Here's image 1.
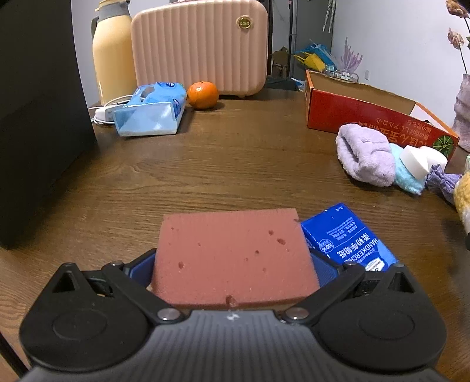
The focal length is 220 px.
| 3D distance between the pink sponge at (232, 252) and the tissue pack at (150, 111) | 0.266 m |
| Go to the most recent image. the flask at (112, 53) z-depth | 0.388 m |
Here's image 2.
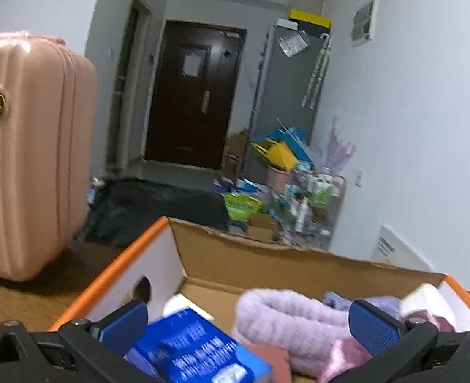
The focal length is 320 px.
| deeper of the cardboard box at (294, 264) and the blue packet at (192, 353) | The cardboard box |
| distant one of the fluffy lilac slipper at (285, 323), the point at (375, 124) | The point at (375, 124) |
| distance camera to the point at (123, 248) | 1.027 m |
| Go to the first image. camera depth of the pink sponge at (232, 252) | 0.127 m |
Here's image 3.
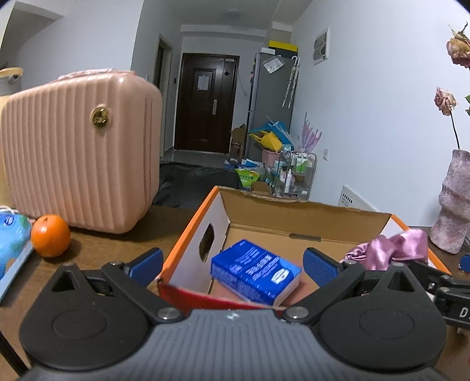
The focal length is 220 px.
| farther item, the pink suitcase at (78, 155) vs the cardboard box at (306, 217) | The cardboard box |
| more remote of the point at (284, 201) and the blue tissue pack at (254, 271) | The point at (284, 201) |
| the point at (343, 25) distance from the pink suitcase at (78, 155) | 1.923 m |
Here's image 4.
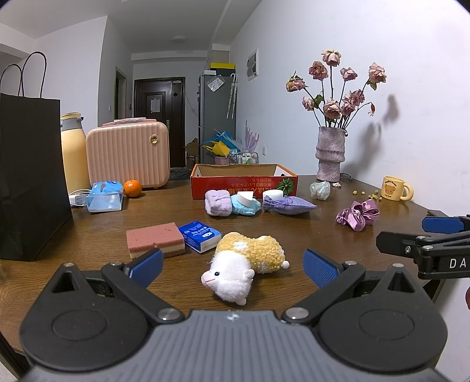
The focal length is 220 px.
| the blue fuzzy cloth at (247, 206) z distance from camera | 0.525 m |
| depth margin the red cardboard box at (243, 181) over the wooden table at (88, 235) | 0.239 m |
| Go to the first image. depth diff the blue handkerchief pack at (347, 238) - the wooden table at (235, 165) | -0.115 m |
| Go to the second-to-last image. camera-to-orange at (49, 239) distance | 0.206 m |
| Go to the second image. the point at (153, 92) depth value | 4.319 m |
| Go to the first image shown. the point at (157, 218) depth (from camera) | 0.197 m |
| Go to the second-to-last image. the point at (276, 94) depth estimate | 2.555 m |
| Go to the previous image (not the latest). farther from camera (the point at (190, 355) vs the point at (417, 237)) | The point at (417, 237) |
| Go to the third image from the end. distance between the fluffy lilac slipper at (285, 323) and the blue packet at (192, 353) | 0.079 m |
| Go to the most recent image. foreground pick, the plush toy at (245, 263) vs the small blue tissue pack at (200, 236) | The plush toy |
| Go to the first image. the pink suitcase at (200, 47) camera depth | 0.378 m |
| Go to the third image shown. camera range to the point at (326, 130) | 1.644 m |
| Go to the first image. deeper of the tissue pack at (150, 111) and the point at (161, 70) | The point at (161, 70) |
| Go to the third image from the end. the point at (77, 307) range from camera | 0.156 m |
